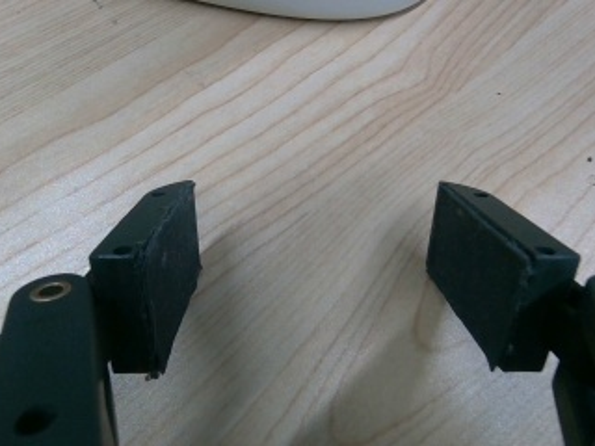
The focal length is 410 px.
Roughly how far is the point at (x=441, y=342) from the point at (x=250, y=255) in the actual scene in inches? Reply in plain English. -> It comes to 2.1 inches.
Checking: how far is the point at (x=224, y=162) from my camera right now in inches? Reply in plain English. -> 4.8 inches, roughly.
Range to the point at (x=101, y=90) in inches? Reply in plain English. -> It's about 5.2 inches away.
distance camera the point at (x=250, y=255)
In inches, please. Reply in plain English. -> Roughly 4.3 inches.
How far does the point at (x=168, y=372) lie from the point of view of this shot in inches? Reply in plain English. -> Somewhere near 3.8 inches.
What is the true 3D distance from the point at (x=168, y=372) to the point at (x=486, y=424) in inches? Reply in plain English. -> About 2.9 inches apart.
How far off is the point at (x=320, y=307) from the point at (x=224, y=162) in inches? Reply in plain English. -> Looks like 2.0 inches.
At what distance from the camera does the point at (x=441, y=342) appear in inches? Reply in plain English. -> Roughly 3.9 inches from the viewpoint.
